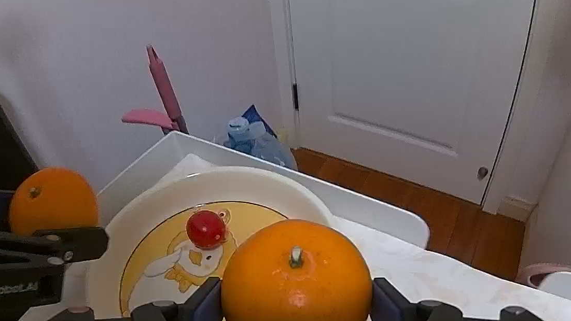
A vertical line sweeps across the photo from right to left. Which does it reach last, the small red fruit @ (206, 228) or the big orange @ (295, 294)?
the small red fruit

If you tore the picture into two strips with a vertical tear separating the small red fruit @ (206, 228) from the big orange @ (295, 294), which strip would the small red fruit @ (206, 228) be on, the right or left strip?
left

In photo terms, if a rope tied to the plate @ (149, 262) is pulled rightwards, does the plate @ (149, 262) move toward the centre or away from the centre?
toward the centre

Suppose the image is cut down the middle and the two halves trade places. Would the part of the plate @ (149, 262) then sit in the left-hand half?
no

